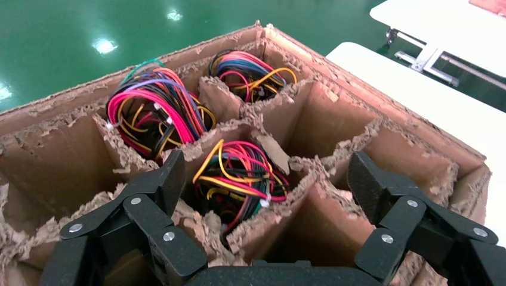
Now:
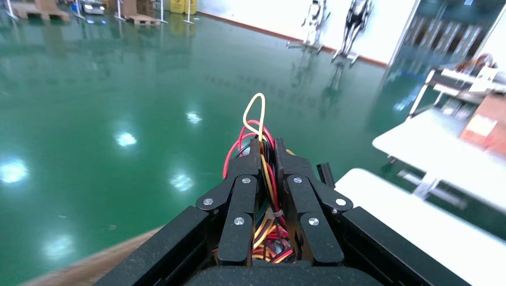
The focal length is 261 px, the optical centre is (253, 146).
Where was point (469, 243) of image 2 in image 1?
[459, 110]
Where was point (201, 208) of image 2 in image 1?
on the gripper
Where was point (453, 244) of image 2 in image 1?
[443, 112]
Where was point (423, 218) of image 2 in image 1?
[416, 89]
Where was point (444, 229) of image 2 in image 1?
[436, 98]
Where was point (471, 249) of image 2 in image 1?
[460, 115]
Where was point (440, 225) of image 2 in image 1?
[432, 95]
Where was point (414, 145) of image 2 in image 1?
[417, 12]
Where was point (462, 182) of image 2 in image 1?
[464, 49]
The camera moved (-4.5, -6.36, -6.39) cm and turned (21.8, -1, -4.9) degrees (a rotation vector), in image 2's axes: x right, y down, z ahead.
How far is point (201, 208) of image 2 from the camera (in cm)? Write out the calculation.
Match in image 1: it moves with the camera, so can't triangulate
Depth ≈ 10.3 cm
